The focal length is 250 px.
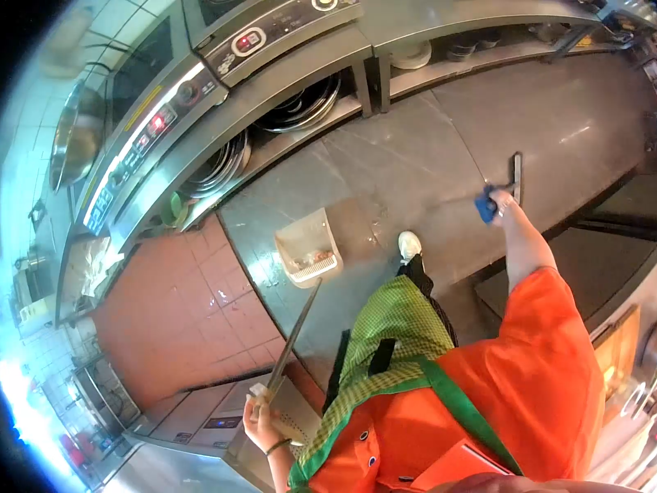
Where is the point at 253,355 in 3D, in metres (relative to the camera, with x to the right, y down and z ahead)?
(-0.475, 0.651, 1.393)

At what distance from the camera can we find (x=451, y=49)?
692 millimetres

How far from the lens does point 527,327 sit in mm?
191

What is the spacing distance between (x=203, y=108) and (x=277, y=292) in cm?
98.1

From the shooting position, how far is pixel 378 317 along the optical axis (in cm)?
66.5

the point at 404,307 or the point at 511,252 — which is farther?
the point at 404,307

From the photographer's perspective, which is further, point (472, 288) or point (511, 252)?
point (472, 288)

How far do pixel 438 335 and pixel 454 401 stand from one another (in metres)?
0.377

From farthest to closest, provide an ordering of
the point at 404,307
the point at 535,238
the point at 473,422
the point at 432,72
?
the point at 432,72 → the point at 404,307 → the point at 535,238 → the point at 473,422

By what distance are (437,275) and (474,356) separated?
91.1cm

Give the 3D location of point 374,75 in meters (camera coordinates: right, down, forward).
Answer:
(0.133, -0.575, 0.690)

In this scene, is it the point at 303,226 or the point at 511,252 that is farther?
the point at 303,226

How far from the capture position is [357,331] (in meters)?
0.703

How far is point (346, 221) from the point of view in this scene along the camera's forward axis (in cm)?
117.0

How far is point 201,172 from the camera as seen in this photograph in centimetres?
87.0

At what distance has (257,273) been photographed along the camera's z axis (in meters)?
1.315

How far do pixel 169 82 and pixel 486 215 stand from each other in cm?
108.0

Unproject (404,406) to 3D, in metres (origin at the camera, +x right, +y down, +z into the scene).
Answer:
(0.069, 0.156, 0.202)

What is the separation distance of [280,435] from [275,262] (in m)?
0.980

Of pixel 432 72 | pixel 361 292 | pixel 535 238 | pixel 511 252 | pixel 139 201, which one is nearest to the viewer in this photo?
pixel 535 238

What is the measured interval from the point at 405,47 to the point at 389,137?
446mm

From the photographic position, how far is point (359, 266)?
1.165 meters

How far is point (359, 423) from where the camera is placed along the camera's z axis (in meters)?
0.220
